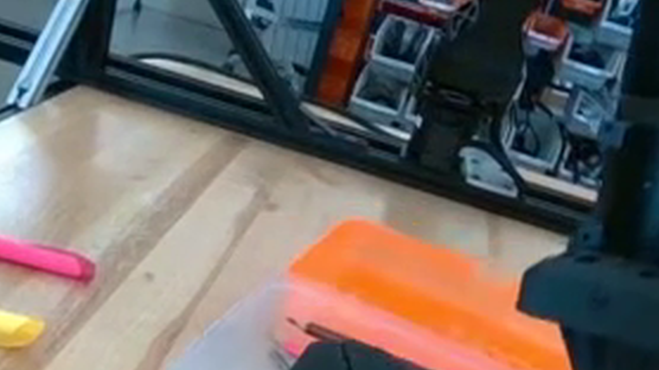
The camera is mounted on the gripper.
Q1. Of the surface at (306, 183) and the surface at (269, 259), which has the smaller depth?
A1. The surface at (269, 259) sits closer.

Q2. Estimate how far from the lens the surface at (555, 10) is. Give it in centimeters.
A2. It's about 221.2 cm away.

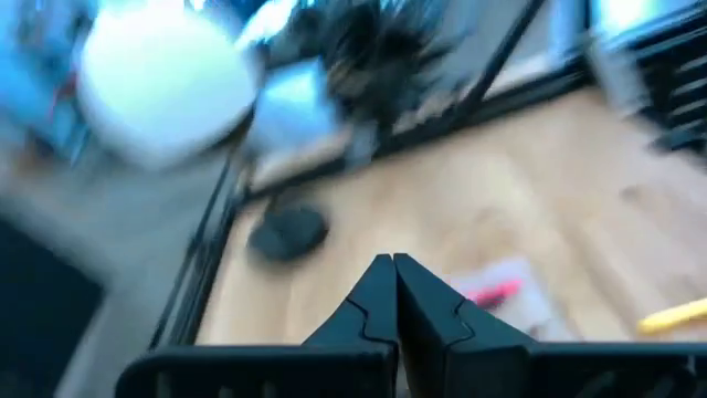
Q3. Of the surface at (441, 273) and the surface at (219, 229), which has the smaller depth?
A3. The surface at (441, 273) sits closer.

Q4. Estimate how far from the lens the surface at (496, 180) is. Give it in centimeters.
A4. It's about 55.6 cm away.

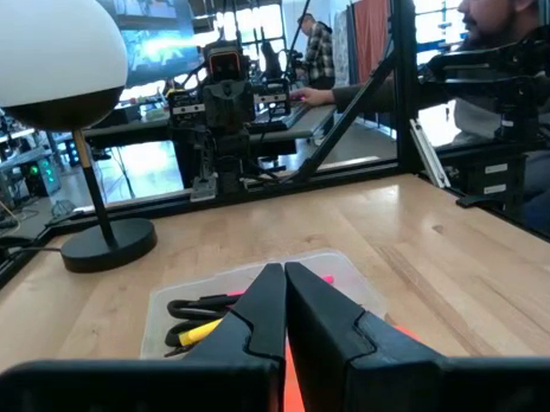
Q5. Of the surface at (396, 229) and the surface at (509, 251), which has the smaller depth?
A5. The surface at (509, 251) sits closer.

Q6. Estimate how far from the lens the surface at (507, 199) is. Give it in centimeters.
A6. It's about 82.8 cm away.

